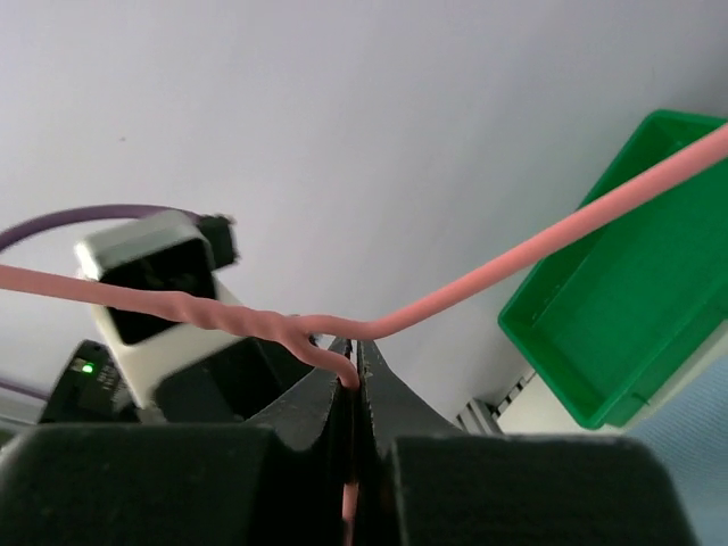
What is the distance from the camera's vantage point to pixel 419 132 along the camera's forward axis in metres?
0.565

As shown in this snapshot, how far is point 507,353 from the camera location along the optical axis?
760 mm

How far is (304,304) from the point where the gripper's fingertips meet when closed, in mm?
508

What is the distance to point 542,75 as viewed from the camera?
558 mm

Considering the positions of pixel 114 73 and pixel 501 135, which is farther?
pixel 501 135

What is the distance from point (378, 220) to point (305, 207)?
0.100m

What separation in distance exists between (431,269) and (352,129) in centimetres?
23.3

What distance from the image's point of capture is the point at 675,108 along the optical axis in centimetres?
60.8

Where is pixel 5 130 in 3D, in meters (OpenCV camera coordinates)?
(-0.397, -0.162, 0.487)

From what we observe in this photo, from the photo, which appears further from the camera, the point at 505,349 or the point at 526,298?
the point at 505,349

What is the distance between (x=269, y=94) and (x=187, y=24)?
0.108 metres

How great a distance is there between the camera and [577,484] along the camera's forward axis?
0.102ft

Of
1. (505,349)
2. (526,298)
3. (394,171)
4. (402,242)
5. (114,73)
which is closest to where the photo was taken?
(114,73)

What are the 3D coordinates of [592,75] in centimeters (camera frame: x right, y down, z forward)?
(29.4, -25.9, 56.8)

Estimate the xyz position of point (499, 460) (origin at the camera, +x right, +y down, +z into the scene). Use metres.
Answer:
(0.010, 0.013, 0.032)

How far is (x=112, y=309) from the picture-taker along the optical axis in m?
0.158

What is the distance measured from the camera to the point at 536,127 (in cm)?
58.7

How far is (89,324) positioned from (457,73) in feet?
1.932

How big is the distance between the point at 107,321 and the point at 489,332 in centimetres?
65.1

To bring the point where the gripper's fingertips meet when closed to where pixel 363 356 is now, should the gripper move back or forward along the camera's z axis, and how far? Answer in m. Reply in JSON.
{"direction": "back", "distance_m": 0.031}

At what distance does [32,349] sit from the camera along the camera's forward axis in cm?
61.3

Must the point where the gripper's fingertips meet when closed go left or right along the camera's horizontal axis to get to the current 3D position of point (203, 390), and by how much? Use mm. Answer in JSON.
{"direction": "left", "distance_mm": 53}

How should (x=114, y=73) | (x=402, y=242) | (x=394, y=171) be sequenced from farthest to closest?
(x=402, y=242) > (x=394, y=171) > (x=114, y=73)

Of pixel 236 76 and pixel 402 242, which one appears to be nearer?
pixel 236 76

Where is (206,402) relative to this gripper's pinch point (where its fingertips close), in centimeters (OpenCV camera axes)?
(-5.2, 2.4, 0.7)

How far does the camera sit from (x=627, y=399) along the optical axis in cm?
49.7

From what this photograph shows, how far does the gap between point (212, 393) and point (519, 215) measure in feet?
1.888
